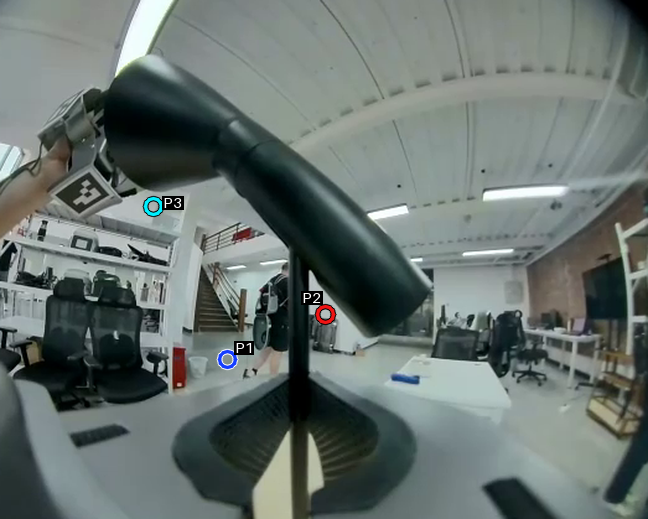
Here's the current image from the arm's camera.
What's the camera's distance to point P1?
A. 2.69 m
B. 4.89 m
A.

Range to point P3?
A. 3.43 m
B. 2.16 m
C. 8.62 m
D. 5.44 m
D.

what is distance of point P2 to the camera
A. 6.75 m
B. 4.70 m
B.

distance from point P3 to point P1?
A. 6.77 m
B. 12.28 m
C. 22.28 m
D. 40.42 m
A.

